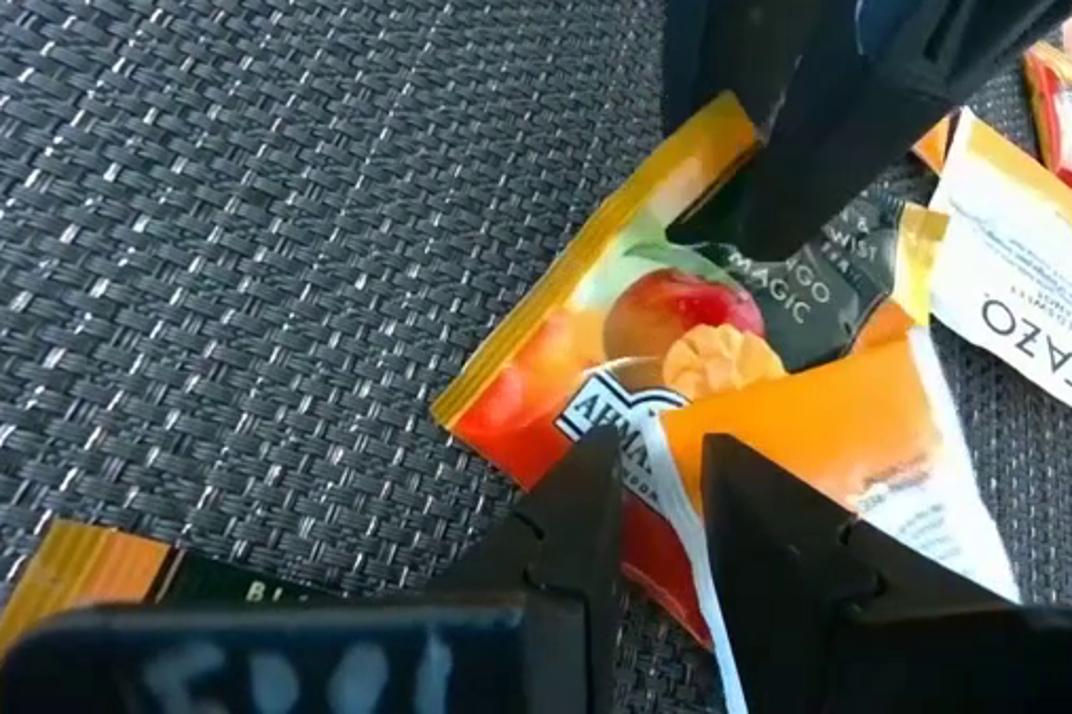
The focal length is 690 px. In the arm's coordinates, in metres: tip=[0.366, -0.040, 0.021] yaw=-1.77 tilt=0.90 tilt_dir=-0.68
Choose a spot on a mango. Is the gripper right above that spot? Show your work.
Mango: pixel (643, 345)
Going straight down, the gripper lands at: (669, 459)
Offset right in the picture ≈ -0.006 m
Offset up in the picture ≈ 0.018 m
Picture right, in the arm's axes = (cos(yaw), sin(yaw)) = (cos(-1.77), sin(-1.77)) = (-0.198, -0.980)
Picture up, in the arm's axes = (-sin(yaw), cos(yaw)) = (0.980, -0.198)
Move = offset right × picture right + offset up × picture up = -0.006 × (-0.198, -0.980) + 0.018 × (0.980, -0.198) = (0.019, 0.002) m
Target = tip + move = (0.366, -0.040) + (0.019, 0.002) = (0.385, -0.038) m
Distance to move = √(0.019² + 0.002²) = 0.019 m
Lined up (within 0.02 m)? 0.019 < 0.02, so yes
